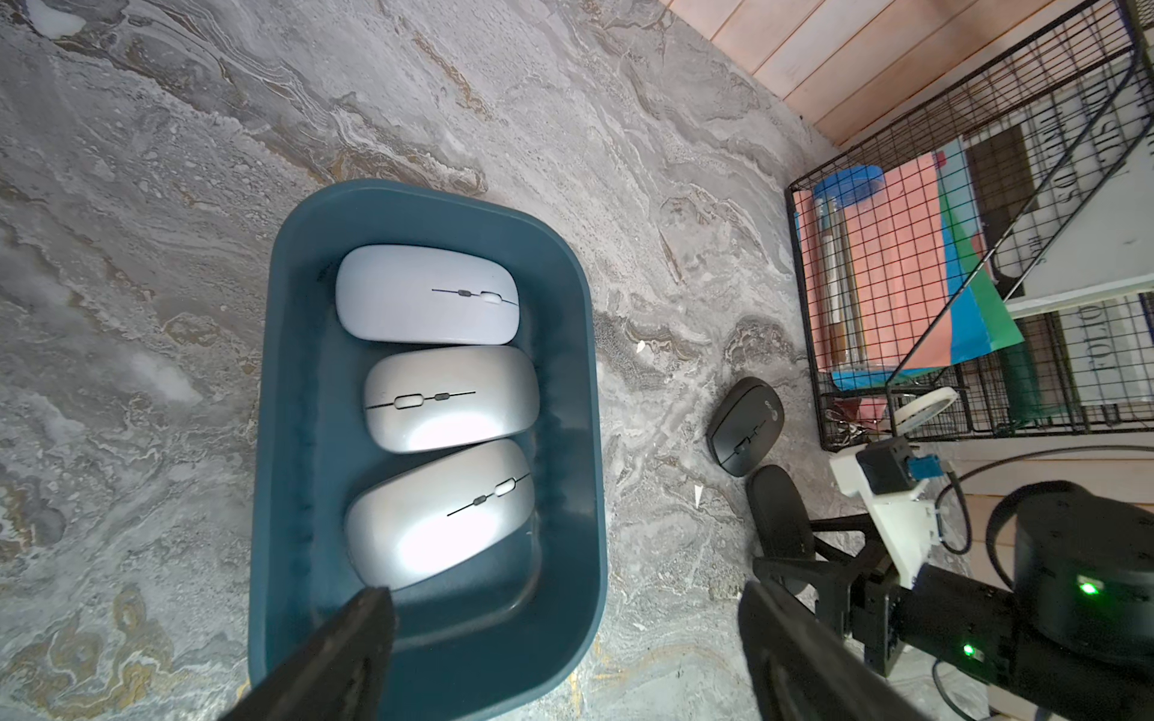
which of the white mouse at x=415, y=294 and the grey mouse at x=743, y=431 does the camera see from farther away The grey mouse is farther.
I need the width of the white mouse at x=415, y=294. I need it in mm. Somewhere near 56 millimeters.
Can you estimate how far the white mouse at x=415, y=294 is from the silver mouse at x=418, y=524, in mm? Just about 124 millimeters.
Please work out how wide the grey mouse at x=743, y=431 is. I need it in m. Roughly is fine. Around 0.06 meters across.
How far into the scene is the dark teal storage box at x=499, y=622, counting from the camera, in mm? Maybe 255 millimeters.
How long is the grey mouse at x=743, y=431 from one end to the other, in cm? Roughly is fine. Best guess, 8 centimeters.
